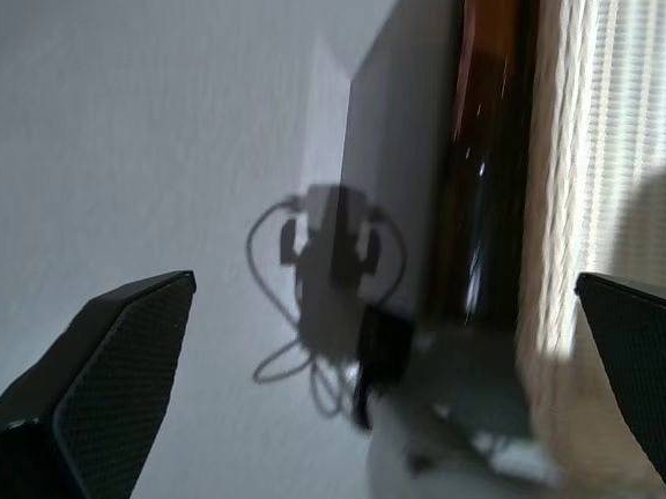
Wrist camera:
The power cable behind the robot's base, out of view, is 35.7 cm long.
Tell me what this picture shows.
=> It shows a plain pale surface with a shadow of something with looping cables, next to a glossy dark red-brown strip and a cream ribbed material, with black gripper fingers at the sides.
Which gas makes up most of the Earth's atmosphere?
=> Nitrogen
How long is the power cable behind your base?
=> 35.7 cm
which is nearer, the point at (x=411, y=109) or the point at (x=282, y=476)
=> The closer one is the point at (x=411, y=109).
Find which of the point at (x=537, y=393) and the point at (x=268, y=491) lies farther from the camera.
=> It would be the point at (x=268, y=491).
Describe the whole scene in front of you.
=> A plain pale grey surface fills the left of the view, and a dark shadow with thin looping lines falls across it. To the right are a shiny dark red-brown upright strip and a cream ribbed material, with a blurry black and pale object near the bottom. Your two black, textured gripper fingers reach in from the left and right edges.
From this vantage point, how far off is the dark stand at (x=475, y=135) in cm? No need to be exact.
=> Estimated at 27 cm.
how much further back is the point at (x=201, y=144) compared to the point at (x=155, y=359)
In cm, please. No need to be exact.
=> Approximately 54 cm.
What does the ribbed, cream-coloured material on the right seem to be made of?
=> It seems to be made of woven fabric.
